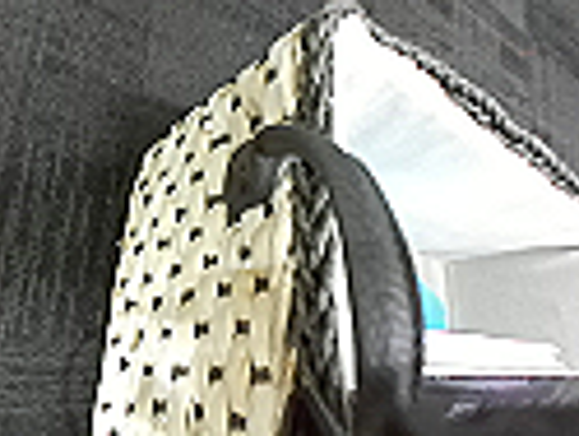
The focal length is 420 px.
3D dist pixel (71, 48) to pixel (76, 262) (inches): 6.9
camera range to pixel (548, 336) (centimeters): 40.7
